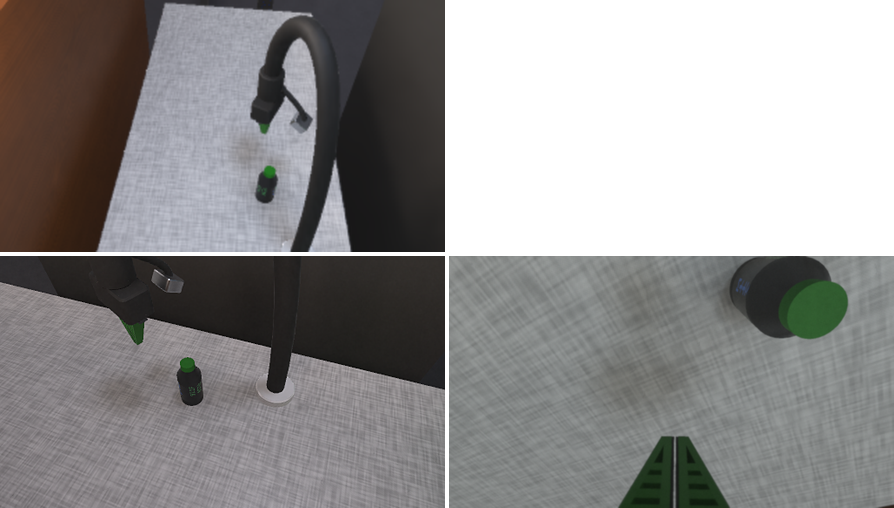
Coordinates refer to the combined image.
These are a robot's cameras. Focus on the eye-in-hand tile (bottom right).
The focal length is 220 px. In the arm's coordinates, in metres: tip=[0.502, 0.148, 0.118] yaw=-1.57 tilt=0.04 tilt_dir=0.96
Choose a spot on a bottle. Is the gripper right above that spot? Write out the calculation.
Bottle: pixel (788, 296)
Going straight down, the gripper lands at: (680, 340)
Error right in the image ~ 0.060 m
Error up in the image ~ 0.062 m
Image right, in the arm's axes = (cos(yaw), sin(yaw)) = (cos(-1.57), sin(-1.57)) = (0.001, -1.000)
Image up, in the arm's axes = (-sin(yaw), cos(yaw)) = (1.000, 0.001)
Move = error right * image right + error up * image up = 0.060 * (0.001, -1.000) + 0.062 * (1.000, 0.001) = (0.062, -0.060) m
New position = tip + move = (0.502, 0.148) + (0.062, -0.060) = (0.564, 0.088) m
Distance to move = sqrt(0.062**2 + (-0.060)**2) = 0.086 m
Lined up (within 0.02 m)? 0.086 >= 0.02, so no
